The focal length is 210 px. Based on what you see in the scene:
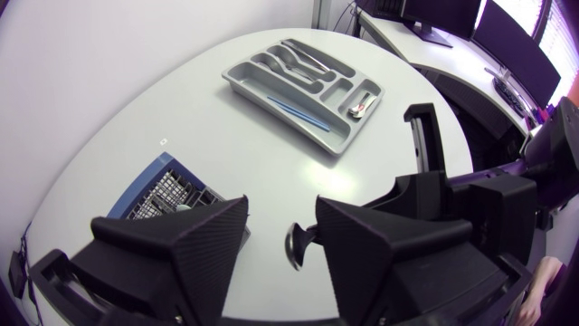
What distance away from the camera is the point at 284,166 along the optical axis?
41.1 centimetres

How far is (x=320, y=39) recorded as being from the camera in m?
0.724

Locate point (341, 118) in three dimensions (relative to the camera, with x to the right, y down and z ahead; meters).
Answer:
(0.133, -0.065, 0.435)

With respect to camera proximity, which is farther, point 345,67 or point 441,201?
point 345,67

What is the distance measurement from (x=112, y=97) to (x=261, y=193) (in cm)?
56.7

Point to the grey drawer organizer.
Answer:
[237,74]

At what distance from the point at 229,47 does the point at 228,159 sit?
484 mm

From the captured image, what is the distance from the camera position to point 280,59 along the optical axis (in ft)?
1.981

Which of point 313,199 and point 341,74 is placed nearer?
point 313,199

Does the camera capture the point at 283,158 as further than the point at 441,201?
Yes

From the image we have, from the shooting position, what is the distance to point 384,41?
0.854 meters

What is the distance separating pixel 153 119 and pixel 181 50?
0.957ft

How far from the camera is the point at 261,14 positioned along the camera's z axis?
791 mm

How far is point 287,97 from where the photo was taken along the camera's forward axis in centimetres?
50.8

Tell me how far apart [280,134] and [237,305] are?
14.09 inches

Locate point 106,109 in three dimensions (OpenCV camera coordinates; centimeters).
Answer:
(-56.3, -12.5, 47.4)

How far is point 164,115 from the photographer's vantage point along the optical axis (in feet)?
1.618

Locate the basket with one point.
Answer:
(167, 189)

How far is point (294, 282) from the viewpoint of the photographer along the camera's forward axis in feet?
0.947
